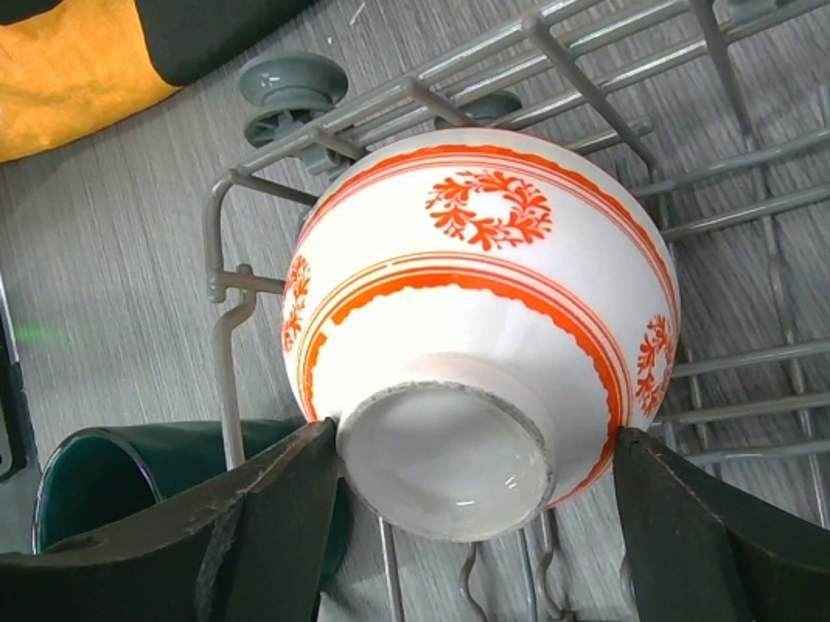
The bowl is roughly 3.5 inches across.
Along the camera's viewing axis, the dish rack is 5.3 inches out.
